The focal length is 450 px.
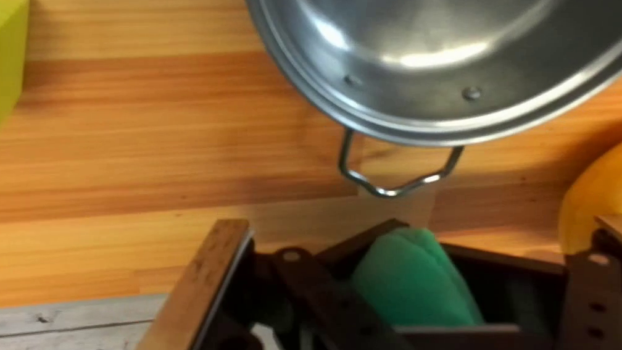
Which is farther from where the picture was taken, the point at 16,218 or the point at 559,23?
the point at 16,218

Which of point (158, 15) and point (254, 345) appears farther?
point (158, 15)

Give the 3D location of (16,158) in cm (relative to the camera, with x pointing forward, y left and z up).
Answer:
(15.0, 9.5, 0.5)

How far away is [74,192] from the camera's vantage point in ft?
0.53

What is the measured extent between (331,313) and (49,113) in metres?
0.11

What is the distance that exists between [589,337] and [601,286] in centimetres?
2.8

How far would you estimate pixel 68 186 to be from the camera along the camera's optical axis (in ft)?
0.52

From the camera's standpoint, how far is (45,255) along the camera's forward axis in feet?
0.58

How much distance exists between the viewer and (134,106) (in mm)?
142

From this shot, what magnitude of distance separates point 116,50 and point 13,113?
0.129ft

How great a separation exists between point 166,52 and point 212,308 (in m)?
0.07

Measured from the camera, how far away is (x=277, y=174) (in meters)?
0.16

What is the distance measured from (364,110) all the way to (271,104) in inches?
1.47

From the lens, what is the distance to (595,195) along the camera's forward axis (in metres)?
0.15

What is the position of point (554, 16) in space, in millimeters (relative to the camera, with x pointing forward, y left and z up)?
(120, -66, 43)

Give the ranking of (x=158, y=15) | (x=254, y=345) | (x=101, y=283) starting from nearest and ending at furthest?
(x=254, y=345) < (x=158, y=15) < (x=101, y=283)

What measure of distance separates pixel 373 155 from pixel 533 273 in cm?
6.7

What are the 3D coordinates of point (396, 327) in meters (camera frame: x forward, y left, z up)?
(0.086, -0.016, -0.029)

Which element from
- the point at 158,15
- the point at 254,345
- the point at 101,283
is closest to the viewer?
the point at 254,345

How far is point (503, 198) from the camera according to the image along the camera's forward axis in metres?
0.18

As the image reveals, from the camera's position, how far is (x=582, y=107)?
15.5 cm

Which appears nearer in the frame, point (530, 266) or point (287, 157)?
point (530, 266)

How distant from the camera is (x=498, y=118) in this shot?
0.12 m
